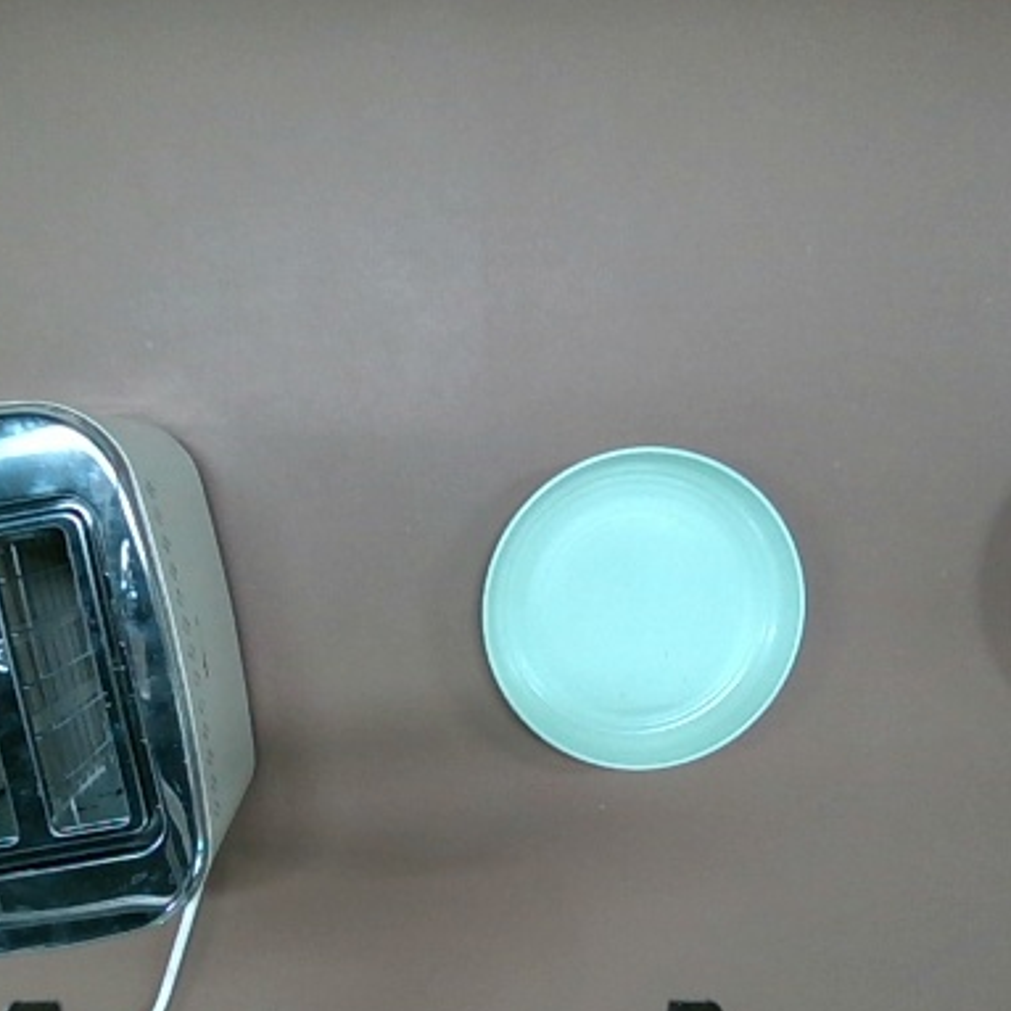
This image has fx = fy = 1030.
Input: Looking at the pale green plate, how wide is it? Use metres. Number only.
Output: 0.197
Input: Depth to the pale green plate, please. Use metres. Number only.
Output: 0.637
